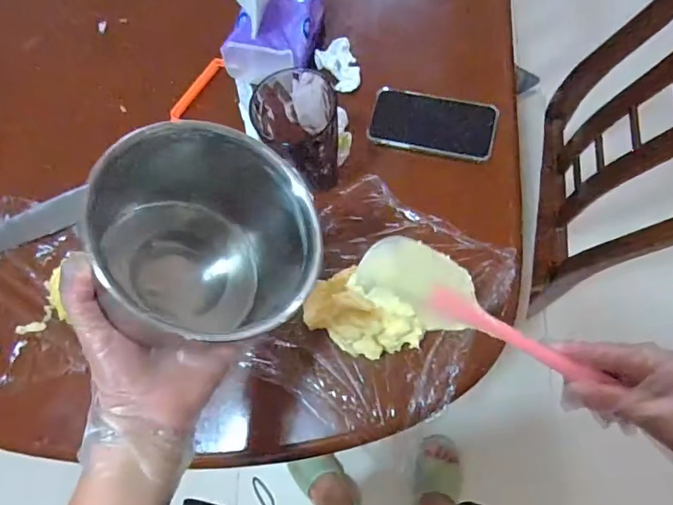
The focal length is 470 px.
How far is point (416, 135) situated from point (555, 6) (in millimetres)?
1320

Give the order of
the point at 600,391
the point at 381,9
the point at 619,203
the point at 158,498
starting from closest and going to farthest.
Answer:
the point at 158,498 < the point at 600,391 < the point at 381,9 < the point at 619,203

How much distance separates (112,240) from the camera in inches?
12.98

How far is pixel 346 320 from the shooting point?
474 millimetres

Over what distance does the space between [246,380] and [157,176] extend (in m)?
0.253

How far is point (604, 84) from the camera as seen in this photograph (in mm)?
775

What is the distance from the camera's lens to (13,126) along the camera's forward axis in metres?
0.674

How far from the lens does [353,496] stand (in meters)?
1.075

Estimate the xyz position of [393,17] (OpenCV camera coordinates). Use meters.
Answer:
(0.076, -0.312, 0.623)

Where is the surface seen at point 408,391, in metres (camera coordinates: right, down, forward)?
(0.077, 0.148, 0.498)

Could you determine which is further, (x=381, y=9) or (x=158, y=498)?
(x=381, y=9)

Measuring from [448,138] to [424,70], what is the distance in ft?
0.318

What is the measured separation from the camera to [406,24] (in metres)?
0.616

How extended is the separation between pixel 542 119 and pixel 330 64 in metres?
0.498

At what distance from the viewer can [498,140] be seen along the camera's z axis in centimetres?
56.9

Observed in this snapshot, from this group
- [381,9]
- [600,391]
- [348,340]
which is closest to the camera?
[600,391]

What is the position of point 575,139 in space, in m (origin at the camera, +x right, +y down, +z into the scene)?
(0.423, -0.200, 0.828)

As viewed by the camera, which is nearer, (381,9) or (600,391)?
(600,391)

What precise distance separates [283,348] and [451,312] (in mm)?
243

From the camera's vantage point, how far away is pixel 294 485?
1.090 metres

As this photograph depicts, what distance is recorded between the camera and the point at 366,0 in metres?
0.646

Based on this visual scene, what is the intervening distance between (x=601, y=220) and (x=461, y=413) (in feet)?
1.903

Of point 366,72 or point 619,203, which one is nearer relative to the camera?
point 366,72
